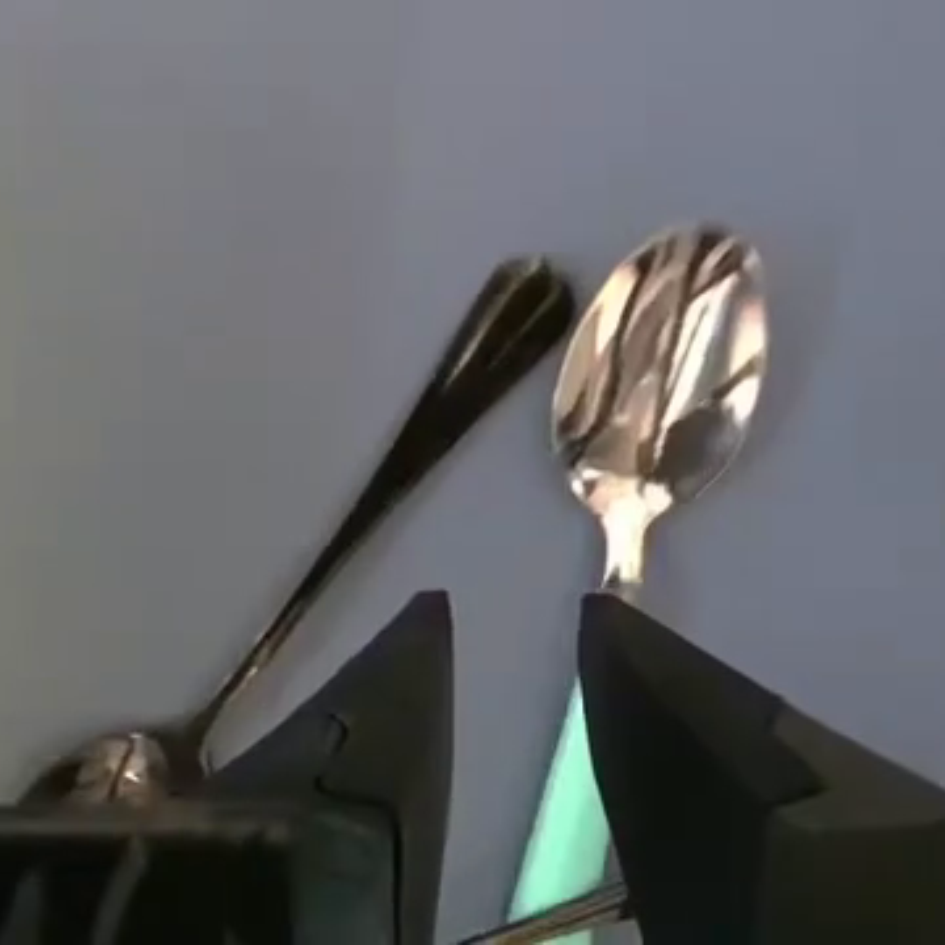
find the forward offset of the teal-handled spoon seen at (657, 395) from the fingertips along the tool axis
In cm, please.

6.6 cm

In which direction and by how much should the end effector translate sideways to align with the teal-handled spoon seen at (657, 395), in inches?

right: 1.2 in

